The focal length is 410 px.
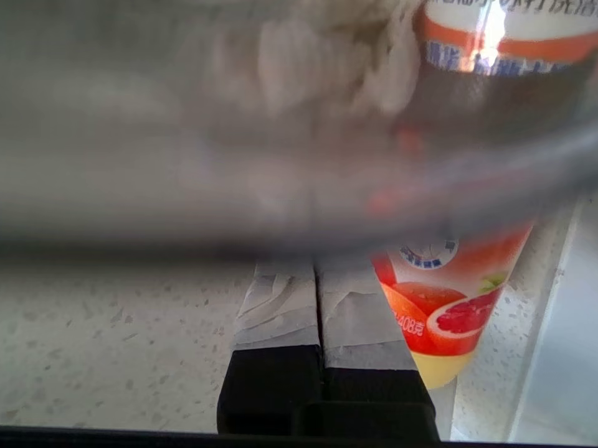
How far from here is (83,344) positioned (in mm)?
118

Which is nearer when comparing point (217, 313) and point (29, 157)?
point (29, 157)

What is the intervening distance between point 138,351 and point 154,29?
0.326ft

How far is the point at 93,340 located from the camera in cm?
12.0

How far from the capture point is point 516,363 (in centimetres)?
27.4

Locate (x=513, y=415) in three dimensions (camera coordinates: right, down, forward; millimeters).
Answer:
(157, 141, 307)

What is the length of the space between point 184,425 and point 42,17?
0.15 meters

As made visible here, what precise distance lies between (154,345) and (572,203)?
19.1 cm

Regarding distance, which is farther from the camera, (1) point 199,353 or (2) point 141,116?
(1) point 199,353

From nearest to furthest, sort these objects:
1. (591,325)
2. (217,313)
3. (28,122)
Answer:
(28,122) → (217,313) → (591,325)

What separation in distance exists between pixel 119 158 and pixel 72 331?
55 millimetres

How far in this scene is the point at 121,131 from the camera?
0.10 meters

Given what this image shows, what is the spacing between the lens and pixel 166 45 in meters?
0.10

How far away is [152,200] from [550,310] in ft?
0.74

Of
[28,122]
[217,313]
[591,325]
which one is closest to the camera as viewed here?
[28,122]

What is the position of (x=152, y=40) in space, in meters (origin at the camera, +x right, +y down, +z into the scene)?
(-0.036, -0.045, 0.096)

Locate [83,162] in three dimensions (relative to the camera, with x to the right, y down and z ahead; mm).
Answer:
(-54, -15, 96)

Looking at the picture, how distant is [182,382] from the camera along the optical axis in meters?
0.15

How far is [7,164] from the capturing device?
8.7 centimetres

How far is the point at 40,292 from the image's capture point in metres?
0.10

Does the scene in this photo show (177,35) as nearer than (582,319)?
Yes

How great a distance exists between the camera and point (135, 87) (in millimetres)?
97

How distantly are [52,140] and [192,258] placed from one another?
0.05 meters
